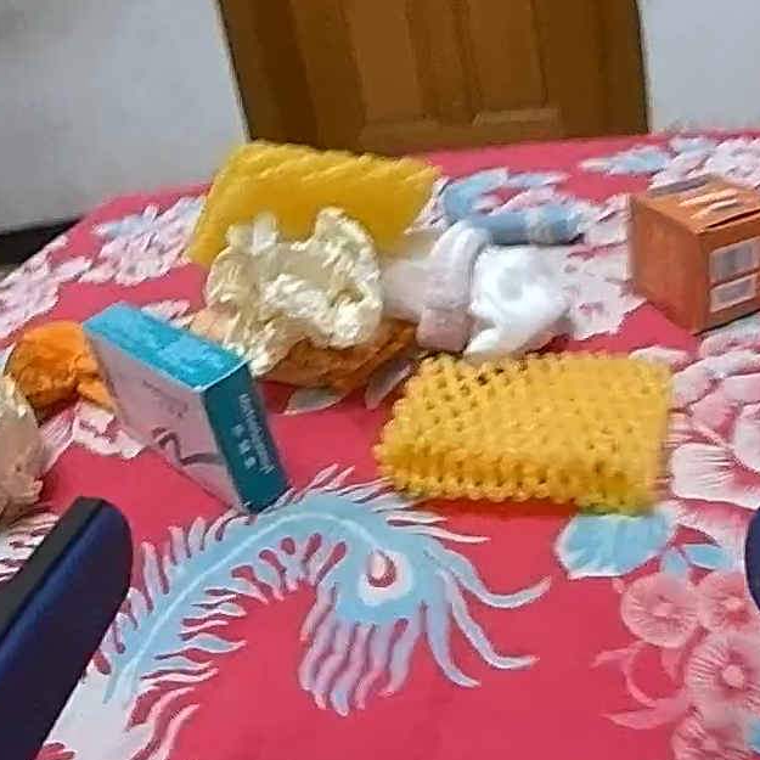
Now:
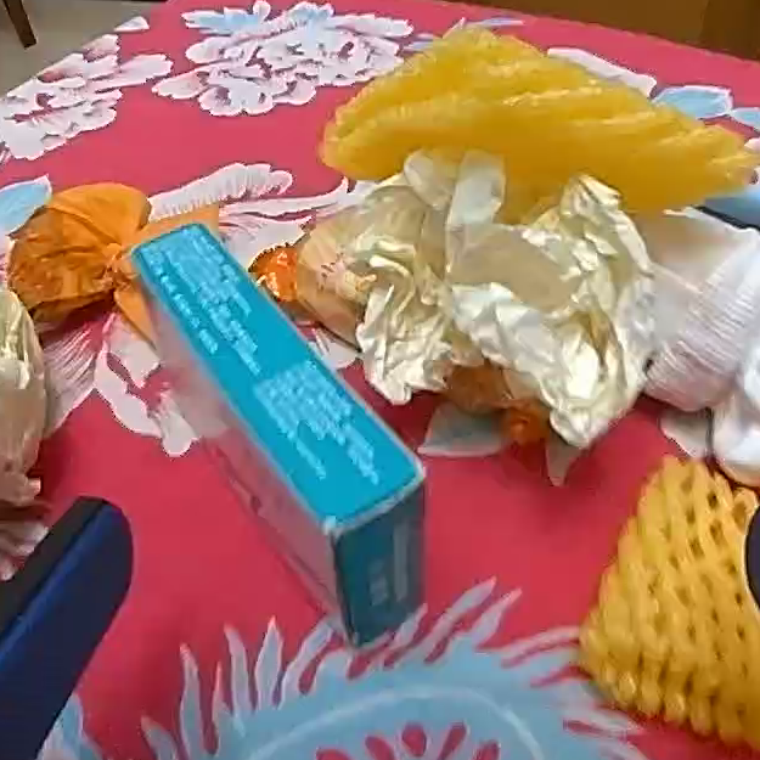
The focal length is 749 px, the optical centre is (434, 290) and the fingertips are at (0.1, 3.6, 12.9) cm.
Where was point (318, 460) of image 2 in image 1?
[191, 368]
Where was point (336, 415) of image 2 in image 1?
[201, 350]
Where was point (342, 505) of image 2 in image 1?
[202, 379]
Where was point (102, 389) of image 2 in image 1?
[78, 438]
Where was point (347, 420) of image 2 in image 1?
[205, 350]
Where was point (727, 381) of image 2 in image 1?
[463, 313]
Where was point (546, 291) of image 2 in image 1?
[312, 272]
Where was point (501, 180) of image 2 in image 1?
[274, 220]
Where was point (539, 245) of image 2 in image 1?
[303, 249]
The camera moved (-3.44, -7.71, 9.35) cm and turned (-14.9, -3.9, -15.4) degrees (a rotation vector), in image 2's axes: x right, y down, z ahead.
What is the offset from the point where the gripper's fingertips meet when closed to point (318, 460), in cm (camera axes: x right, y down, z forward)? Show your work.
Same point in image 1: (191, 368)
Lens distortion: small
Without the rotation = (191, 368) rotated by (14.9, 3.9, 15.4) degrees = (256, 114)
Parallax in y = 114 - 460 = -346 px
Pixels from centre = 114 - 290 = -176 px
Depth = (focal length * move down - pixels from centre * move ahead) / parallax = (749 * (-7.71) - (-176) * 9.35) / (-346) = (-5774.79 - (-1645.6)) / (-346) = -4129.19 / (-346) = 11.9 cm
Right of the camera = (x - centre x) * depth / focal length = (318 - 434) * 11.9 / 749 = -1.8 cm
Down from the camera = (y - centre y) * depth / focal length = (460 - 290) * 11.9 / 749 = 2.7 cm
From the fingertips = (right, down, depth) - fingertips = (-1.8, 2.7, 11.9) - (0.1, 3.6, 12.9) = (-1.9, -0.9, -1.0) cm
Between the fingers? maybe
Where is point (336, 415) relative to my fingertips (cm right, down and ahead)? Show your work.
Same point in image 1: (201, 350)
Lens distortion: small
Without the rotation = (201, 350) rotated by (14.9, 3.9, 15.4) degrees = (269, 98)
Parallax in y = 98 - 415 = -317 px
Pixels from centre = 98 - 290 = -192 px
Depth = (focal length * move down - pixels from centre * move ahead) / parallax = (749 * (-7.71) - (-192) * 9.35) / (-317) = (-5774.79 - (-1795.2)) / (-317) = -3979.59 / (-317) = 12.6 cm
Right of the camera = (x - centre x) * depth / focal length = (336 - 434) * 12.6 / 749 = -1.6 cm
Down from the camera = (y - centre y) * depth / focal length = (415 - 290) * 12.6 / 749 = 2.1 cm
From the fingertips = (right, down, depth) - fingertips = (-1.6, 2.1, 12.6) - (0.1, 3.6, 12.9) = (-1.7, -1.5, -0.3) cm
Between the fingers? maybe
